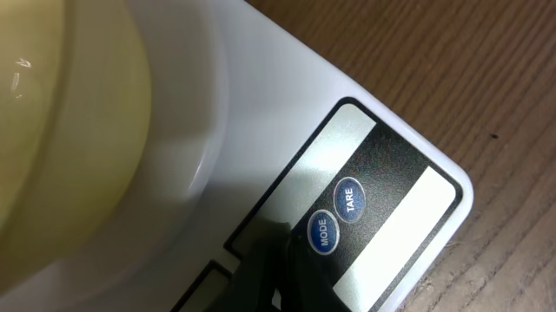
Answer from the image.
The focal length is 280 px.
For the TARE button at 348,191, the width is 0.4 inches.
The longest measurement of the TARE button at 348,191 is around 0.6 inches.
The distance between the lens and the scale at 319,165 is 3.8 inches.
